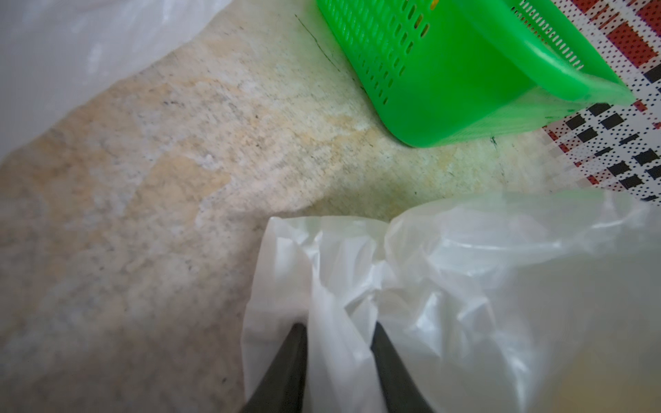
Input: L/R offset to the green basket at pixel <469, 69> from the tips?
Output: 7.3 cm to the right
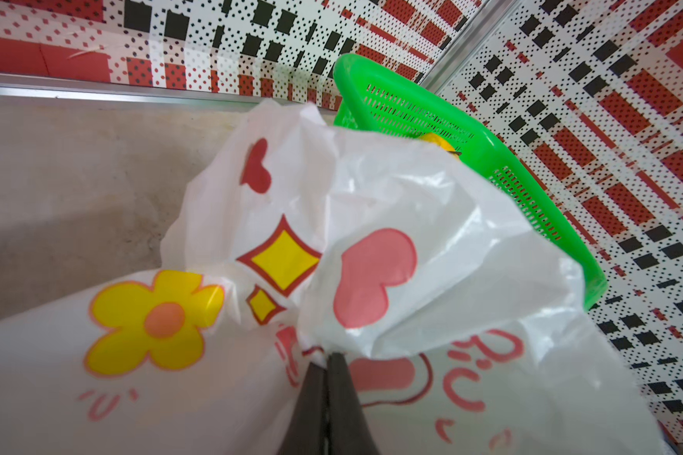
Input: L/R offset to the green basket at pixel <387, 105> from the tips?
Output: 7.4 cm to the right
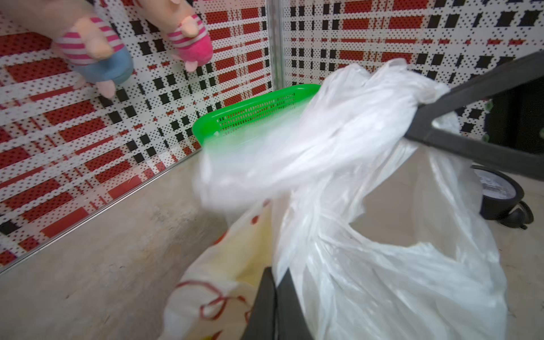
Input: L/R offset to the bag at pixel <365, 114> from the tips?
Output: 4.8 cm to the right
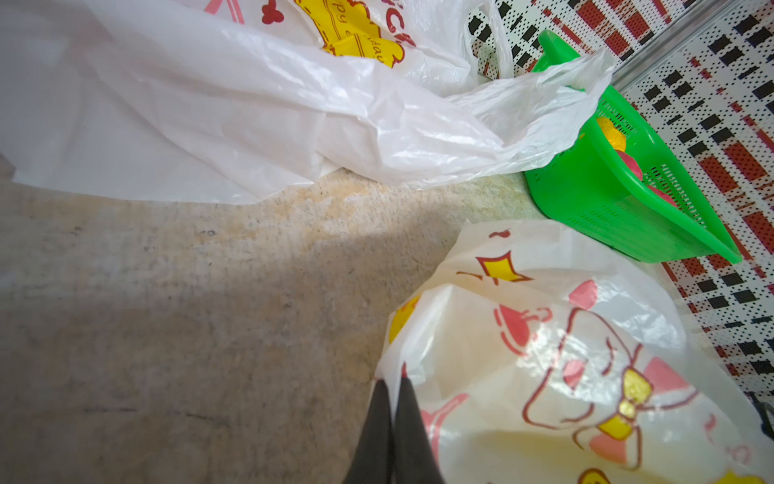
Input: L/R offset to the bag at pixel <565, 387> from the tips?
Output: 6.2 cm to the right
